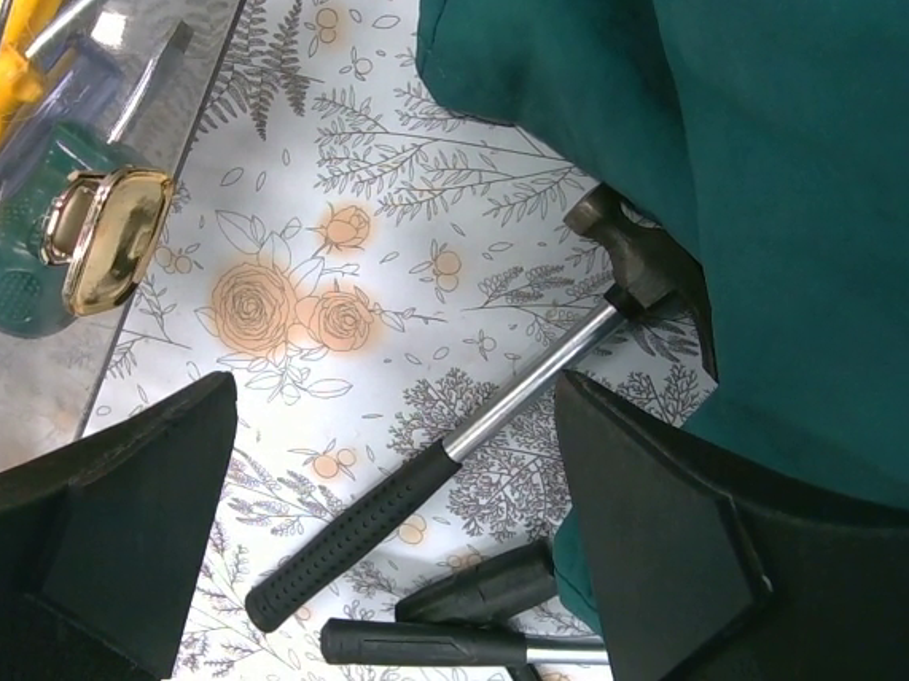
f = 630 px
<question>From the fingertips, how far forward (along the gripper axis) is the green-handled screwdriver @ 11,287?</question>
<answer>Approx. 1.1 in.</answer>
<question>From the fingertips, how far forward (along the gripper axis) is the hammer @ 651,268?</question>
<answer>Approx. 2.8 in.</answer>
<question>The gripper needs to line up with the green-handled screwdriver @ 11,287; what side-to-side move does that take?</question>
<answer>Left by 4.0 in.</answer>
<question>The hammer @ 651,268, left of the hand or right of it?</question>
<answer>Right.</answer>
